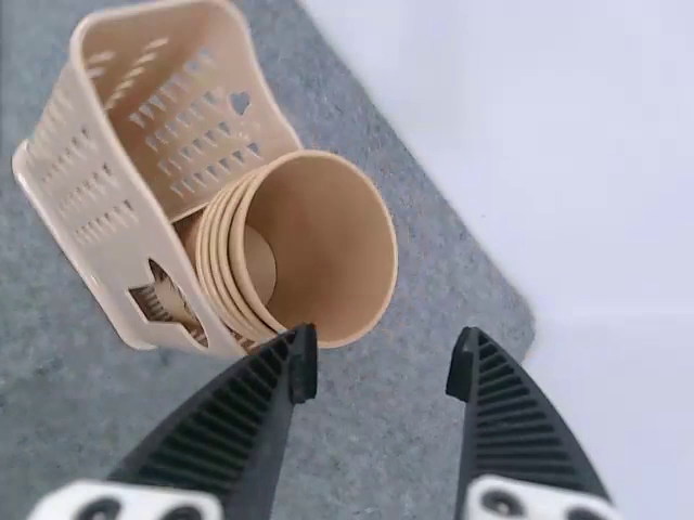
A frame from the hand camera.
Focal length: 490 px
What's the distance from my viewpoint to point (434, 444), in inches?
20.1 inches
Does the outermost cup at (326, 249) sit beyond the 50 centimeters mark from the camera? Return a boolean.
False
